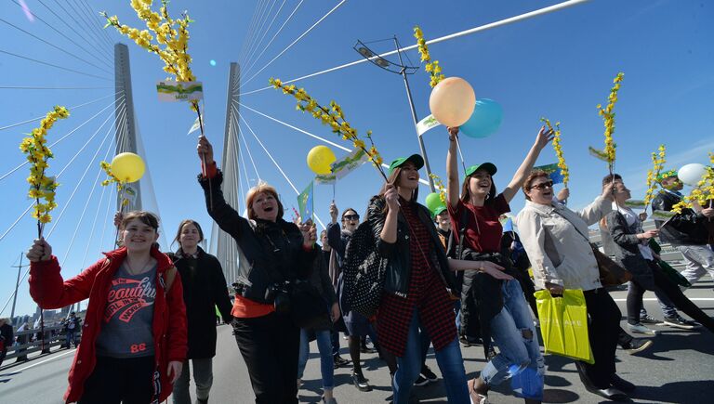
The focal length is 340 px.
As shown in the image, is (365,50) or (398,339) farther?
(365,50)

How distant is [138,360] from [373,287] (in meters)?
1.44

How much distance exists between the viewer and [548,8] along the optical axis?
4289 mm

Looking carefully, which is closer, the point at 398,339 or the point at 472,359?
the point at 398,339

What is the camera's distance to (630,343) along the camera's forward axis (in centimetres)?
381

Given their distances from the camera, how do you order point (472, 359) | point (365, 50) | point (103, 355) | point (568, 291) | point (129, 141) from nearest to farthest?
point (103, 355) < point (568, 291) < point (472, 359) < point (365, 50) < point (129, 141)

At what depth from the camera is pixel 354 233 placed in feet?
7.63

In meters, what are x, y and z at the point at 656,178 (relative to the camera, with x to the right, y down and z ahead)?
(4.00, -0.31, 4.58)

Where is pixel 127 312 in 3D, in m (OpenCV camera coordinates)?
(-1.36, 0.66, 2.04)

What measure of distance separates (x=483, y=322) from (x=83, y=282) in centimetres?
251

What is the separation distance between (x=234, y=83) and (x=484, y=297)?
1748 centimetres

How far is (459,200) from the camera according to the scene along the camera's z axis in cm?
263

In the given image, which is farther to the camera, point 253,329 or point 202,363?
point 202,363

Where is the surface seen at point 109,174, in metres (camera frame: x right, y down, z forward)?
(-3.67, -0.41, 5.08)

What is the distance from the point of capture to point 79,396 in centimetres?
181

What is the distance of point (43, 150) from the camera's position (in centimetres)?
237

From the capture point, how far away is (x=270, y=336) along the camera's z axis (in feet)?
7.32

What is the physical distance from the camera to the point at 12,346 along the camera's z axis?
10.5 metres

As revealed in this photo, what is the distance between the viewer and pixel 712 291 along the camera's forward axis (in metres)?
6.18

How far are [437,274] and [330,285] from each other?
1428 mm

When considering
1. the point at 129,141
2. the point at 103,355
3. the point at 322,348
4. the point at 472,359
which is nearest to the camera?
the point at 103,355

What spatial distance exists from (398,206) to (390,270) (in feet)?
1.39

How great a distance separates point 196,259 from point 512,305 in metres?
2.65
